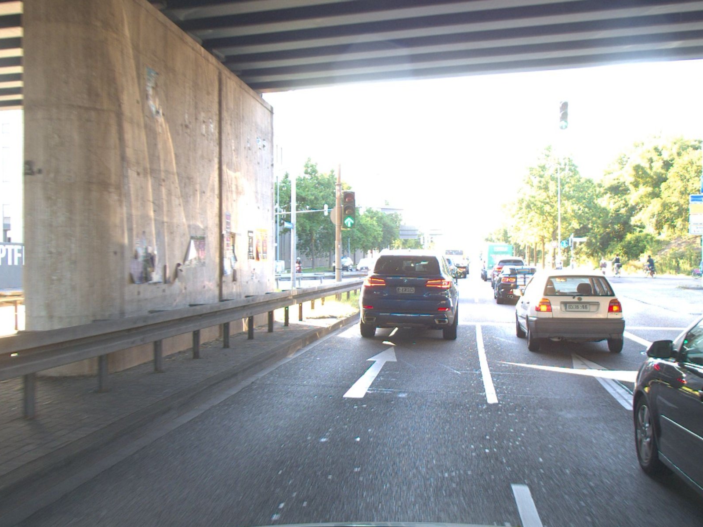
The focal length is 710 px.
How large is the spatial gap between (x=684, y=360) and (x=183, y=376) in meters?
5.76

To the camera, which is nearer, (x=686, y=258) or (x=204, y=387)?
(x=204, y=387)

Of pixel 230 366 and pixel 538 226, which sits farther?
pixel 538 226

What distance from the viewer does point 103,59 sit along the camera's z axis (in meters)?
8.55

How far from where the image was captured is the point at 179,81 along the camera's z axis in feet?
34.9

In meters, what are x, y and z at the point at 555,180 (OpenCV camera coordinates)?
(18.55, -7.20, 64.57)

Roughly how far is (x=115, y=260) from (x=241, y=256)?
5.15 metres

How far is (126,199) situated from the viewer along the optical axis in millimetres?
8943

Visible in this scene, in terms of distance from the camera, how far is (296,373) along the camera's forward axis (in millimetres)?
9777

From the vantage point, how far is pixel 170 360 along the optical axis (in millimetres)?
9779

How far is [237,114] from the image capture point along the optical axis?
534 inches

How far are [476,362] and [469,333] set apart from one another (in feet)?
14.3

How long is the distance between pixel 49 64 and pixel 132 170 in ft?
4.99

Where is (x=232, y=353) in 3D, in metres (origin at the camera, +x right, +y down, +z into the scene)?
(-1.79, 1.29, 10.66)

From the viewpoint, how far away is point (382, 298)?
13.5 meters

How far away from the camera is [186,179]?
35.9 ft

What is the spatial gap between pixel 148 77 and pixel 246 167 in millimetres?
4661

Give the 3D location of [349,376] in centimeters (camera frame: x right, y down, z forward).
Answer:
(-3, 145, 956)

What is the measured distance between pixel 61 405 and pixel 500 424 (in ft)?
13.9

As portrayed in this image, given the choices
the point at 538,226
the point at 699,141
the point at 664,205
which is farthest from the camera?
the point at 699,141

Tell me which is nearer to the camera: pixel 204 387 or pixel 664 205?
pixel 204 387

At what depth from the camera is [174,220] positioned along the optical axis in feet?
34.4

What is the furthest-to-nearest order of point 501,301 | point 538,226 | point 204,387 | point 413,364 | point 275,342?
point 538,226 → point 501,301 → point 275,342 → point 413,364 → point 204,387
